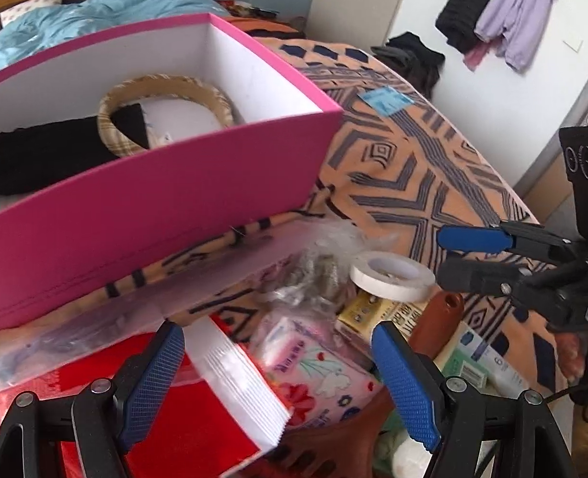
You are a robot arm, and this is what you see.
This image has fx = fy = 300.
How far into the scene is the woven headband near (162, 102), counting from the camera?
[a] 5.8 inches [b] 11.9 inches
b
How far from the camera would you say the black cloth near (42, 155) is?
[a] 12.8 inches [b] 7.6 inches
b
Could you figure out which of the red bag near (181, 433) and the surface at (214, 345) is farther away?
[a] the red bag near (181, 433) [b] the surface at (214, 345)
b
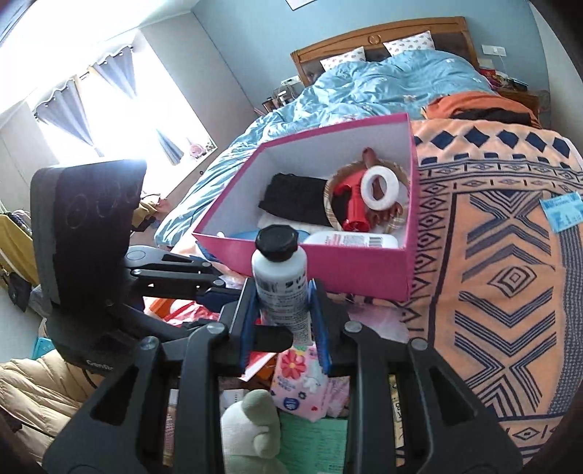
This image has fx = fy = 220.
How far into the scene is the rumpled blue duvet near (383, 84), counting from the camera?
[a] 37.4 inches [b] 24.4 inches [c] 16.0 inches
a
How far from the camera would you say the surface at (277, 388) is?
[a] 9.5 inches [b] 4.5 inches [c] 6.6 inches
c
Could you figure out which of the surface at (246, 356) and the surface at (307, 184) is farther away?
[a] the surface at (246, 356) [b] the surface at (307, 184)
b
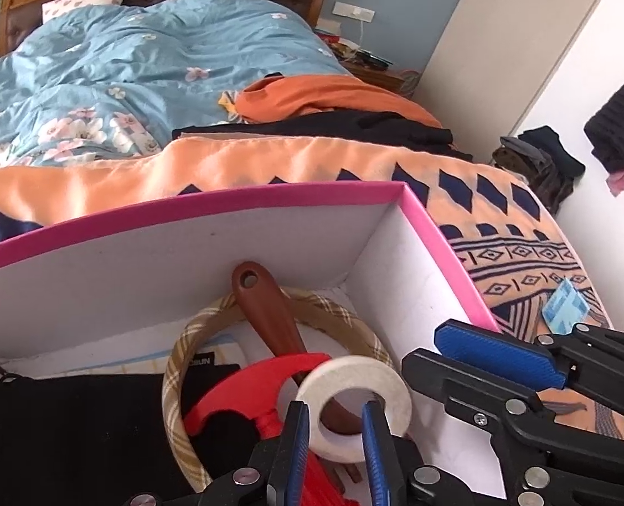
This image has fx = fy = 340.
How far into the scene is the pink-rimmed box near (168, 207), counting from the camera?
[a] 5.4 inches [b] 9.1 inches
a
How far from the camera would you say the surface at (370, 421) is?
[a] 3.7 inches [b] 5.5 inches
a
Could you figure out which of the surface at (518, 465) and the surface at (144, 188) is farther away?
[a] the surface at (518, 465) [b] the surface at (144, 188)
b
